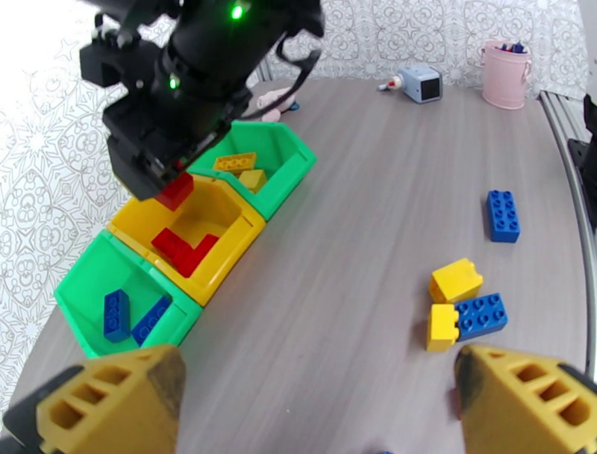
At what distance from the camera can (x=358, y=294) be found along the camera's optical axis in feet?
0.973

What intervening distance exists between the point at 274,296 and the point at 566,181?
42.6 centimetres

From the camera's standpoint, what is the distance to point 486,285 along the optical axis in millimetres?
267

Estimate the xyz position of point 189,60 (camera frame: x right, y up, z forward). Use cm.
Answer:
(-6.2, 7.9, 13.3)

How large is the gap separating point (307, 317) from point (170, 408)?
221 mm

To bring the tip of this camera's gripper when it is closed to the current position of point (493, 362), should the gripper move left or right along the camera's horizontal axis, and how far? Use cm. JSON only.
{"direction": "right", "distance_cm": 5.0}

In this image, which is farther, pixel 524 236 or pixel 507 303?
pixel 524 236

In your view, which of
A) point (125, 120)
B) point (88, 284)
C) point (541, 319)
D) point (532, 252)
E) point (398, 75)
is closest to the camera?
point (125, 120)

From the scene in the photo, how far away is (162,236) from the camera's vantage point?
35.0 cm

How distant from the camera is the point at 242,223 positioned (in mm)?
338

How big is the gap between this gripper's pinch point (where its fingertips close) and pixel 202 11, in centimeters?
15.6

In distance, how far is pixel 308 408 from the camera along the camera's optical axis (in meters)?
0.227

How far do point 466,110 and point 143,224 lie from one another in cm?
56.0

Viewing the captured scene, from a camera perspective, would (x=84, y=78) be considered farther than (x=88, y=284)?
No

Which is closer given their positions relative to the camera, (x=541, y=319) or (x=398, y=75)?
(x=541, y=319)

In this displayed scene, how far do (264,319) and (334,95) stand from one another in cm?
47.7

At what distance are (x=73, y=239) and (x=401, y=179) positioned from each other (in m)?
0.552

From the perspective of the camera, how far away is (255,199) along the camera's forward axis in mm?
349

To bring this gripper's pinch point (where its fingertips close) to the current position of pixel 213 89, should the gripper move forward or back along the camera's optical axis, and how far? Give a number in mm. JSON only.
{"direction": "forward", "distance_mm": 62}

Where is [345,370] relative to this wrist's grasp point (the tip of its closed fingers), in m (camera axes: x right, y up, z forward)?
(0.026, -0.086, 0.156)

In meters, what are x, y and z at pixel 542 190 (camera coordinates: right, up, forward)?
(0.309, 0.035, 0.327)

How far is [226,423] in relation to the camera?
225 mm

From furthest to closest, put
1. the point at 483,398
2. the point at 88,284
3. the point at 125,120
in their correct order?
the point at 88,284, the point at 125,120, the point at 483,398

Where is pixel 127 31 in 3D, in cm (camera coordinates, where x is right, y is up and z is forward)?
(-9.4, 9.3, 11.2)

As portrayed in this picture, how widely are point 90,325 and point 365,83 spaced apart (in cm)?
67.0

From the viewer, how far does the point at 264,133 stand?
1.372 feet

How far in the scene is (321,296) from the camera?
304 millimetres
